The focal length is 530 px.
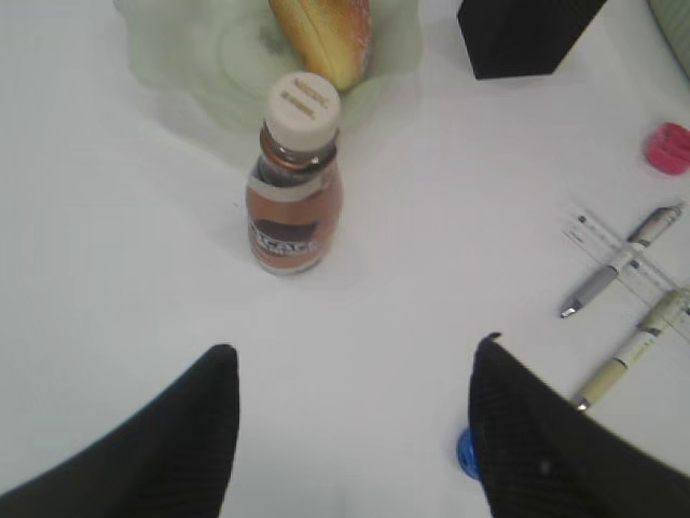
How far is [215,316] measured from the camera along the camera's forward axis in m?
0.351

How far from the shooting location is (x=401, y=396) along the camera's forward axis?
349 millimetres

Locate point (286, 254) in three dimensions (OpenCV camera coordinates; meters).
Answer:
(-0.036, 0.008, 0.322)

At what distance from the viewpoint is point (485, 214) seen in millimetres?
405

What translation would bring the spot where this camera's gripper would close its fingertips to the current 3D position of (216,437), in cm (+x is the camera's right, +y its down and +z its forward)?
(-2.7, 0.6, -1.9)

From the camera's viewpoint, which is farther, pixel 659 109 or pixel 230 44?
pixel 659 109

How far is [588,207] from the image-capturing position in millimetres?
419

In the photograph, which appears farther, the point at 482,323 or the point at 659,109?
the point at 659,109

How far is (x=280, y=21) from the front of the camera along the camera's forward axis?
16.10 inches

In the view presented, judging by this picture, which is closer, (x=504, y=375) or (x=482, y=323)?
(x=504, y=375)

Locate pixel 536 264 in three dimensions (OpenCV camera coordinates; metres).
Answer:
(0.141, 0.017, 0.395)

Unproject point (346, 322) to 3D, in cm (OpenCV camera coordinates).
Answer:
(0.0, 5.5, 36.1)

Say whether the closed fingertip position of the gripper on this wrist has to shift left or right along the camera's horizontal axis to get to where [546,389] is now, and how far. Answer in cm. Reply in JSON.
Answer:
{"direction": "right", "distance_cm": 3.4}

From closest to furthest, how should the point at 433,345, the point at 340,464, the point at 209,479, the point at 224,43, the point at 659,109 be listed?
1. the point at 209,479
2. the point at 340,464
3. the point at 433,345
4. the point at 224,43
5. the point at 659,109

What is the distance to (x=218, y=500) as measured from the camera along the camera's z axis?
10.5 cm

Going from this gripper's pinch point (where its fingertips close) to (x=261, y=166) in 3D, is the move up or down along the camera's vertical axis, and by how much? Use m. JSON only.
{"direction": "up", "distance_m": 0.069}

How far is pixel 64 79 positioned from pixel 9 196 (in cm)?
10.0

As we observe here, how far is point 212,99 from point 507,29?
226mm

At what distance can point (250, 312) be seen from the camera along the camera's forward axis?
1.164 ft

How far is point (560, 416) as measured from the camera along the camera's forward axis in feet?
0.284

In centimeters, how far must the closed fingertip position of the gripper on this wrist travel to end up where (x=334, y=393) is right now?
23.3

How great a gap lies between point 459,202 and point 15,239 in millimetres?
310

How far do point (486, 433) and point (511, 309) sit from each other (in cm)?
28.7

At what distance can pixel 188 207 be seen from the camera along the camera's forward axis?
1.231 ft

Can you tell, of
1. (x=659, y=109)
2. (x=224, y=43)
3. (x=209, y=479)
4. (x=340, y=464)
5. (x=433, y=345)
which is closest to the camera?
(x=209, y=479)

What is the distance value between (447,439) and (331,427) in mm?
76

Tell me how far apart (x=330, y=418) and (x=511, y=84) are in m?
0.310
